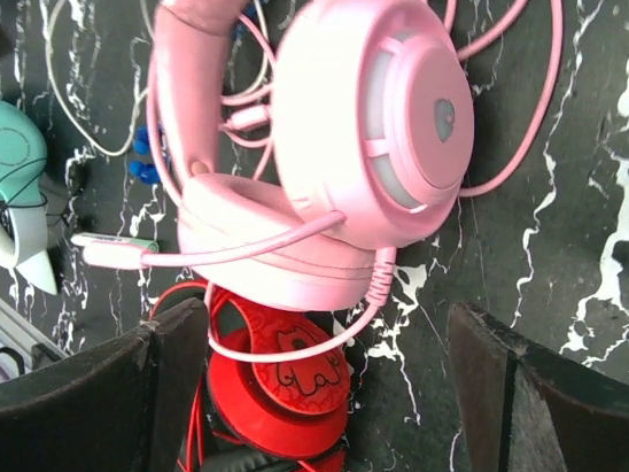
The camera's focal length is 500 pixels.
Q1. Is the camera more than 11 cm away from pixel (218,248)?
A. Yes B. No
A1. A.

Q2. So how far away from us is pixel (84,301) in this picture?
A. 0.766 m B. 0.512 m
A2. B.

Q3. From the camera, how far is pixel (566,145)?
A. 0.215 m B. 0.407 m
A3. A.

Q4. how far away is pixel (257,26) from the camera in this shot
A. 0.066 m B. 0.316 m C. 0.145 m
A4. B.

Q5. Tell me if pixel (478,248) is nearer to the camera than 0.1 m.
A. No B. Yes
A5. A.

